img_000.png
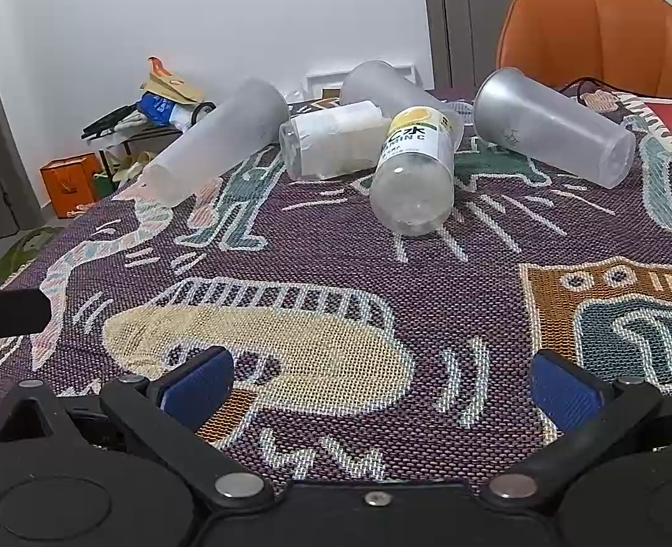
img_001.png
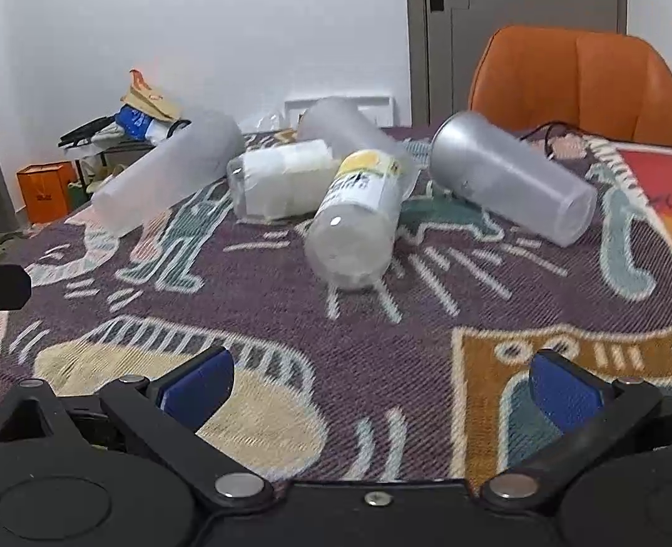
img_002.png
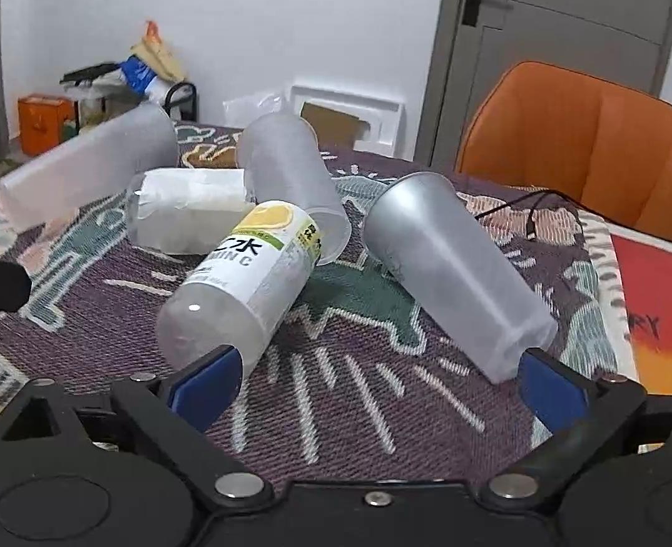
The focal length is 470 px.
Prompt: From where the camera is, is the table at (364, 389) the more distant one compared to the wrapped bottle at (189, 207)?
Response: No

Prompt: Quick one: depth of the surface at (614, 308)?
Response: Around 33.7 cm.

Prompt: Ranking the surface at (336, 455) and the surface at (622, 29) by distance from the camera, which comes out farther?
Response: the surface at (622, 29)

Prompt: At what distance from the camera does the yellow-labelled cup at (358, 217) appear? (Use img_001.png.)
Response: About 31.4 cm from the camera.

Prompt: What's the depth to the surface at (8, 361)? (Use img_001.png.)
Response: Close to 28.6 cm.

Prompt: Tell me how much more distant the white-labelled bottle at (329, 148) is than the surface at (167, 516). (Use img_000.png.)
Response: 36.8 cm more distance.

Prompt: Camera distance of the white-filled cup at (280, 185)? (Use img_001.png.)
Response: Maybe 41.1 cm.

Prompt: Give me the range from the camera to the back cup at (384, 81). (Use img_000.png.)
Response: Somewhere near 48.5 cm.

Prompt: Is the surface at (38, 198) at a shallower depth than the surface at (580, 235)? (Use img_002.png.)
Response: Yes

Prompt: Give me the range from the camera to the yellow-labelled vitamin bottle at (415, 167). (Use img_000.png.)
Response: Approximately 32.0 cm.

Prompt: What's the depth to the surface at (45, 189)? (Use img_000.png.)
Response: 244.2 cm, roughly.

